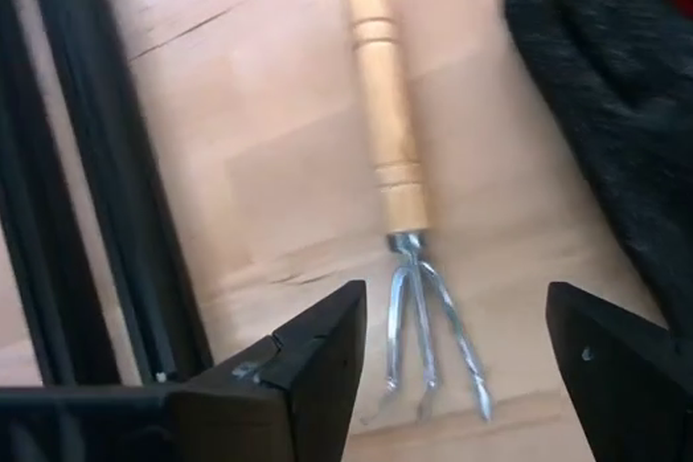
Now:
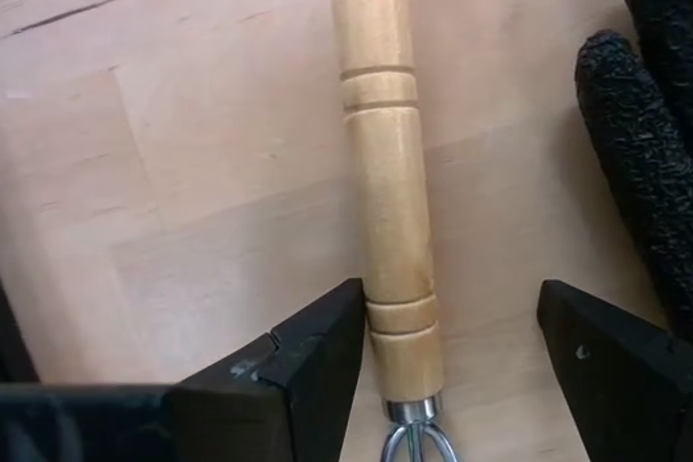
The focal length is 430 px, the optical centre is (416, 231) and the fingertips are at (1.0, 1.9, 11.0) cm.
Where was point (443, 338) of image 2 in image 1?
[433, 202]
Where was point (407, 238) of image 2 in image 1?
[393, 125]
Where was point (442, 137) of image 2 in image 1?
[423, 67]
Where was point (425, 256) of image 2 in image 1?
[406, 136]
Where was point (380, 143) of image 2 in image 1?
[371, 65]
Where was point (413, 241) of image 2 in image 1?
[397, 126]
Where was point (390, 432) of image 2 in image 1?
[394, 267]
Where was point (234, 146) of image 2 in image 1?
[297, 89]
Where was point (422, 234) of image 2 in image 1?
[403, 122]
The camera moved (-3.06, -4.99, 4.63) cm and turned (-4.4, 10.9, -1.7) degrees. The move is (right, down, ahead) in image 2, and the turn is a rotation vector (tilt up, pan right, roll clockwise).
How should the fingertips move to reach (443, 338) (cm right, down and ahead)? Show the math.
Match in image 1: (433, 202)
Lens distortion: small
With the camera's turn undone = (433, 202) rotated by (4.4, -10.9, 1.7) degrees = (352, 167)
Parallax in y = 167 - 338 = -171 px
Pixels from centre = 167 - 231 = -64 px
Depth = (focal length × move down - pixels from centre × move ahead) / parallax = (430 × (-4.99) - (-64) × 4.63) / (-171) = (-2145.7 - (-296.32)) / (-171) = -1849.38 / (-171) = 10.8 cm
Right of the camera = (x - centre x) × depth / focal length = (443 - 416) × 10.8 / 430 = 0.7 cm
Down from the camera = (y - centre y) × depth / focal length = (338 - 231) × 10.8 / 430 = 2.7 cm
Offset = (right, down, depth) - fingertips = (0.7, 2.7, 10.8) - (1.0, 1.9, 11.0) = (-0.3, 0.8, -0.2) cm
Between the fingers? yes
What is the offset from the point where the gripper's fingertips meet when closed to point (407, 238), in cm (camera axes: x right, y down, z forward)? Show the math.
Match in image 1: (393, 125)
Lens distortion: small
With the camera's turn undone = (393, 125) rotated by (4.4, -10.9, 1.7) degrees = (311, 84)
Parallax in y = 84 - 238 = -154 px
Pixels from centre = 84 - 231 = -147 px
Depth = (focal length × move down - pixels from centre × move ahead) / parallax = (430 × (-4.99) - (-147) × 4.63) / (-154) = (-2145.7 - (-680.61)) / (-154) = -1465.09 / (-154) = 9.5 cm
Right of the camera = (x - centre x) × depth / focal length = (407 - 416) × 9.5 / 430 = -0.2 cm
Down from the camera = (y - centre y) × depth / focal length = (238 - 231) × 9.5 / 430 = 0.2 cm
Offset = (right, down, depth) - fingertips = (-0.2, 0.2, 9.5) - (1.0, 1.9, 11.0) = (-1.2, -1.7, -1.5) cm
Between the fingers? no
